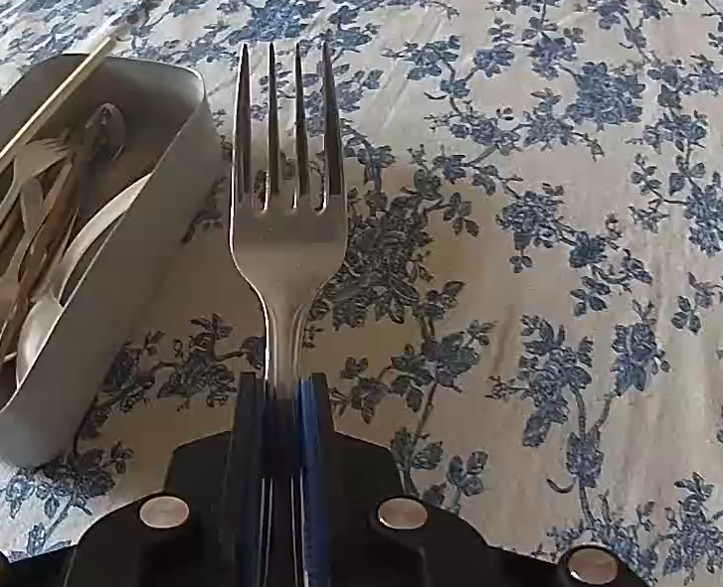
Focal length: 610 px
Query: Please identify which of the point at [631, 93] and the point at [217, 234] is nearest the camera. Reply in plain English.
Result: The point at [217, 234] sits closer.
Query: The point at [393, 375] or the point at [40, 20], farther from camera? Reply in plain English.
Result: That would be the point at [40, 20].
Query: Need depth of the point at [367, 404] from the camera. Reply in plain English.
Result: It's roughly 0.255 meters from the lens.
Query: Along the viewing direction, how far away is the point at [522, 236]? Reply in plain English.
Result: Close to 0.298 meters.
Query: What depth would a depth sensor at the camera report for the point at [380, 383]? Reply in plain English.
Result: Roughly 0.259 meters from the viewpoint.
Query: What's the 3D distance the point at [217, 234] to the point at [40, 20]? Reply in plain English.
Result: Best guess: 0.295 meters.
